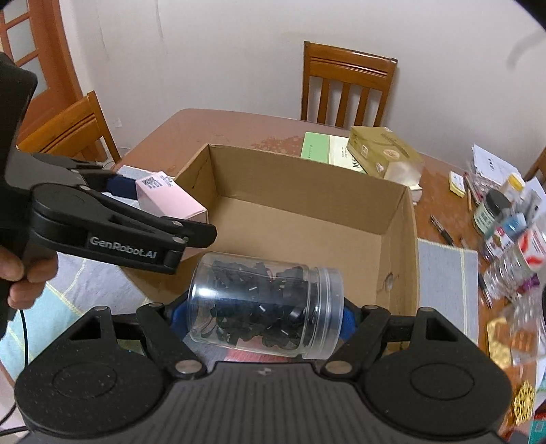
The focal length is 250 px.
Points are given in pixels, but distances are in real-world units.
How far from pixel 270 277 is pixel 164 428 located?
3.43 inches

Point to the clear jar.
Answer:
[266,303]

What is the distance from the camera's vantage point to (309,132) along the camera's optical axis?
0.519m

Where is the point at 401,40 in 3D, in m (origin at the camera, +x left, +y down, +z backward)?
(-0.527, -0.758, -0.665)

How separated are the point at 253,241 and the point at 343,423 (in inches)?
12.98

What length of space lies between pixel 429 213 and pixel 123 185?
47.8 cm

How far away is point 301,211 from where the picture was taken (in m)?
0.385

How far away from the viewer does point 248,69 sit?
39.32 inches

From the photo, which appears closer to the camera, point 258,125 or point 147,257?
point 147,257

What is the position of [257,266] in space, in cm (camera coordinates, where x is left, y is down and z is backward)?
(0.4, 1.6, -12.2)

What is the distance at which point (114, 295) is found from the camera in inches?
12.12

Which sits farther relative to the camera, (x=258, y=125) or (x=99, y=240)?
(x=258, y=125)

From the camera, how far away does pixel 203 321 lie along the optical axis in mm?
110

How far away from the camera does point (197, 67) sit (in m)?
1.053

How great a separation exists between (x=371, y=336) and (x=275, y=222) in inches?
12.51

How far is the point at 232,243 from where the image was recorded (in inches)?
14.27

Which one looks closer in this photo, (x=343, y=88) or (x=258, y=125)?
(x=258, y=125)

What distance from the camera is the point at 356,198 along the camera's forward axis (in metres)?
0.329
